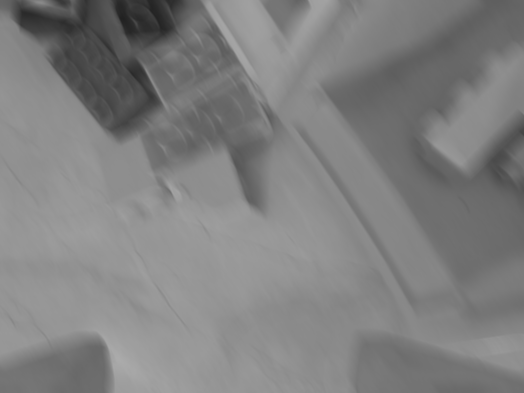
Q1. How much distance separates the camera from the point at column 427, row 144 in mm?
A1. Around 176 millimeters

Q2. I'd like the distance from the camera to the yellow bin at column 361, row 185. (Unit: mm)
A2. Around 173 millimeters

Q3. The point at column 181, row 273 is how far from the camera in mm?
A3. Around 225 millimeters

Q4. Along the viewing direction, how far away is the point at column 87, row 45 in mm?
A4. Around 231 millimeters

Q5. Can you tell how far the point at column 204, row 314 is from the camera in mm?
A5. Around 219 millimeters

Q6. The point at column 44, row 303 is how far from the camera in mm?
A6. Around 241 millimeters

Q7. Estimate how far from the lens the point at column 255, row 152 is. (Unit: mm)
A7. Around 224 millimeters

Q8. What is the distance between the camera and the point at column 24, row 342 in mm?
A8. Around 240 millimeters

